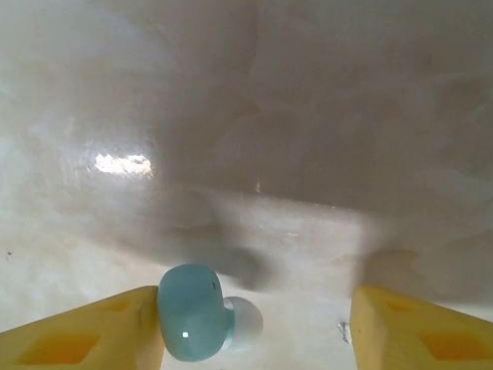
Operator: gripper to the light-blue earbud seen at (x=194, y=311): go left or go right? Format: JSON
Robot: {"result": "left"}
